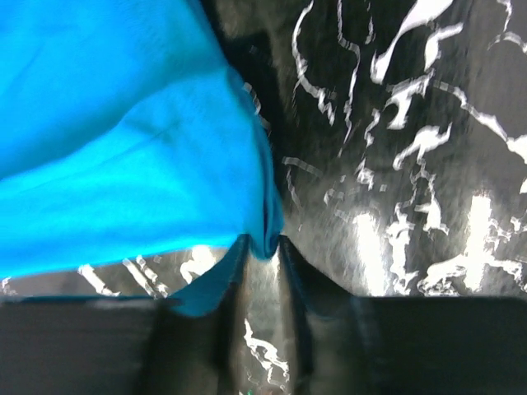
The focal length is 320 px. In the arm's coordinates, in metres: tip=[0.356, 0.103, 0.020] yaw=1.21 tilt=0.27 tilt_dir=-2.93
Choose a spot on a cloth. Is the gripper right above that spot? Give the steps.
Cloth: at (136, 152)
Where the gripper would land: (263, 242)
Gap right in the image ≈ -0.054 m
Gap up in the image ≈ 0.041 m
Image right, in the arm's axes = (cos(yaw), sin(yaw)) = (cos(1.21), sin(1.21)) = (0.353, 0.936)
Image up, in the arm's axes = (-sin(yaw), cos(yaw)) = (-0.936, 0.353)
Move = gap right × image right + gap up × image up = -0.054 × (0.353, 0.936) + 0.041 × (-0.936, 0.353) = (-0.057, -0.036) m
Goal = tip + move = (0.356, 0.103) + (-0.057, -0.036) = (0.299, 0.067) m
Distance to move = √((-0.057)² + (-0.036)²) = 0.067 m
Lined up (within 0.02 m)? 0.067 ≥ 0.02, so no
